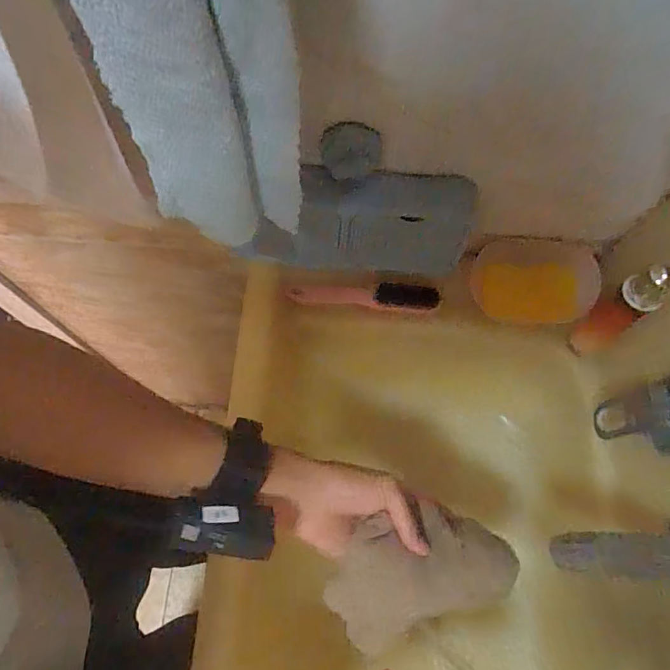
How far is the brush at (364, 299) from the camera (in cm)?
60.4
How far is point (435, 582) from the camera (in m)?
0.389
